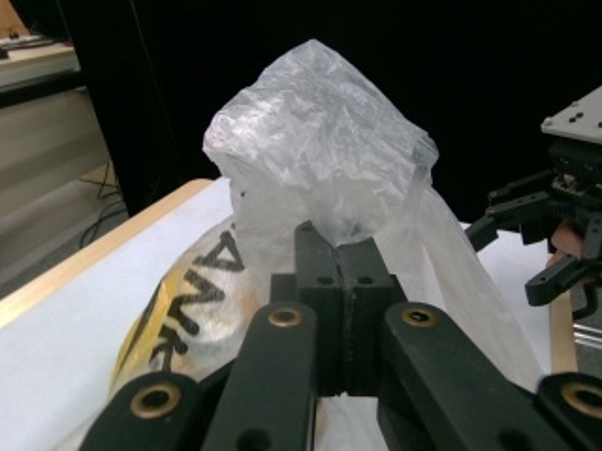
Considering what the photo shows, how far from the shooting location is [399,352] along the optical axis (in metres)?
0.065

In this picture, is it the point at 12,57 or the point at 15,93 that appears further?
the point at 12,57

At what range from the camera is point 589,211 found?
0.999 ft

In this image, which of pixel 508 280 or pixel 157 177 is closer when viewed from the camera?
pixel 508 280

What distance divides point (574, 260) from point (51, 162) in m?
1.827

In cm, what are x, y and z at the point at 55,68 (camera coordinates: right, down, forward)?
(-91.6, -58.6, 148.8)

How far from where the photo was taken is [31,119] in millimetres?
1512

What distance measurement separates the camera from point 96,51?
126.8 cm

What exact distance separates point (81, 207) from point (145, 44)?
3.366ft

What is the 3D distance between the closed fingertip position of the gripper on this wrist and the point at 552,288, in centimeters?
25.1

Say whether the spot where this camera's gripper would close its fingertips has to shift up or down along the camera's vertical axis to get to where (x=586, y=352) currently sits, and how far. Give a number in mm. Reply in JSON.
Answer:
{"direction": "down", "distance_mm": 383}

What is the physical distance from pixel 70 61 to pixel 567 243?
5.691 feet

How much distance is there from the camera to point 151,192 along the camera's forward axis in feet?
5.461

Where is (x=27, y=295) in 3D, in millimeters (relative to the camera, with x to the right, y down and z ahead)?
(-311, 80, 452)

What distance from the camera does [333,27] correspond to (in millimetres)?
1189

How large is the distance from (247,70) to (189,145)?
1.421 feet

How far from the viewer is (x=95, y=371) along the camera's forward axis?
363 millimetres

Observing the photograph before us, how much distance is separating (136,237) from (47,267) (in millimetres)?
1371

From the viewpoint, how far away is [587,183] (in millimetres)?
307

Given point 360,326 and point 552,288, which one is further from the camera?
point 552,288

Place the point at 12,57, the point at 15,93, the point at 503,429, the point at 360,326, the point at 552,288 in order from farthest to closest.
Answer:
the point at 12,57 > the point at 15,93 > the point at 552,288 > the point at 360,326 > the point at 503,429

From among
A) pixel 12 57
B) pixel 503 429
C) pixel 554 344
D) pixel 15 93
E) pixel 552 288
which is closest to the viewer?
pixel 503 429

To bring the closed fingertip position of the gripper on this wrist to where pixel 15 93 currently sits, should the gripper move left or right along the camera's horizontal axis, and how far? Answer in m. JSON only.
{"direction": "left", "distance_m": 0.744}

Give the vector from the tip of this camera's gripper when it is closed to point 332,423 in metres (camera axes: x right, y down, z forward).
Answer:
(0.018, 0.149, 0.207)

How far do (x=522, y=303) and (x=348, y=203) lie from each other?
392 mm

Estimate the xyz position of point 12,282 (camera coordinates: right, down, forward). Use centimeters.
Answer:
(-112.8, 22.4, 155.2)

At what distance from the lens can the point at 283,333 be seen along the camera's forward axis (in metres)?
0.068
